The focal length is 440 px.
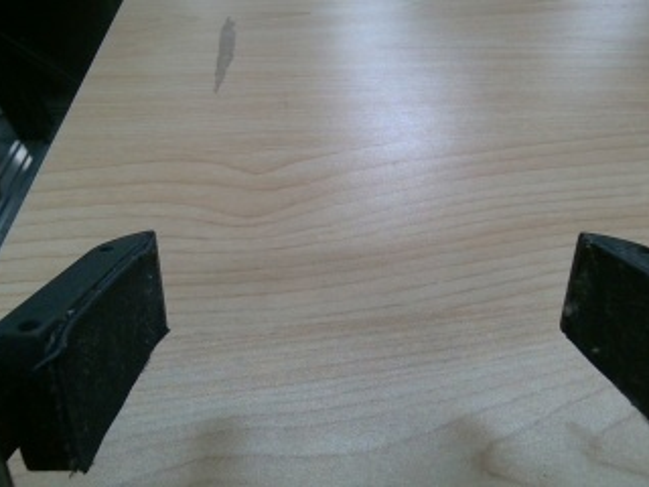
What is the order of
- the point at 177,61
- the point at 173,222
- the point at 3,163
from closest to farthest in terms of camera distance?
the point at 173,222, the point at 177,61, the point at 3,163

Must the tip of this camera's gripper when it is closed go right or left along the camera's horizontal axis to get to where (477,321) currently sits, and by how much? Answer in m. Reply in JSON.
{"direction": "right", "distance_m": 0.044}

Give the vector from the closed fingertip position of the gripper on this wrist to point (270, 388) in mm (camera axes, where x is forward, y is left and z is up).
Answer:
(22, 25, -37)

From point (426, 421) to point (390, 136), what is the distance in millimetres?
139

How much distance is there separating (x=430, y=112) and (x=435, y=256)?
0.326 feet

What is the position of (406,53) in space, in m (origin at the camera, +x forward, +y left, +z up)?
(0.277, -0.052, 0.119)

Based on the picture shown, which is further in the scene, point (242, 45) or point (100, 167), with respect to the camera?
point (242, 45)

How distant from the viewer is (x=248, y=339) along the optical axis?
14.7 centimetres

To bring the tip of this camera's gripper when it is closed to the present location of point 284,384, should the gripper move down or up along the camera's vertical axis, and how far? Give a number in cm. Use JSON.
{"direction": "down", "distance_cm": 3.6}

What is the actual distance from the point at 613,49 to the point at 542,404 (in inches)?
10.00

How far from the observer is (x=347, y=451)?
0.124 metres

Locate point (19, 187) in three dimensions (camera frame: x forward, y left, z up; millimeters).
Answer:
(1219, 859, 157)

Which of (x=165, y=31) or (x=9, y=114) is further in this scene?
(x=9, y=114)

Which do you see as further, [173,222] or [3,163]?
[3,163]

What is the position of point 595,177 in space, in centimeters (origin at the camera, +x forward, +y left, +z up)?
(19.9, -12.2, 3.0)

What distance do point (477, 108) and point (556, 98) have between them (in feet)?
0.150

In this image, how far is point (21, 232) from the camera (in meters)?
0.176

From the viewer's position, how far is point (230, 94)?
0.807ft

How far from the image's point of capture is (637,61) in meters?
0.268

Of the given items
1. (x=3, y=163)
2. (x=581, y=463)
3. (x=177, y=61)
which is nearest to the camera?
(x=581, y=463)

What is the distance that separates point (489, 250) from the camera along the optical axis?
0.172 m

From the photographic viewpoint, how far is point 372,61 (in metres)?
0.271

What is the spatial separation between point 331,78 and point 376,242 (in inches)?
5.04

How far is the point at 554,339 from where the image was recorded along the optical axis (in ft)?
0.479

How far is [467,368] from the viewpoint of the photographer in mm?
140

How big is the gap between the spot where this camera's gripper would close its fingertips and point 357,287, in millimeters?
48

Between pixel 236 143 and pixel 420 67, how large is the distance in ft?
0.412
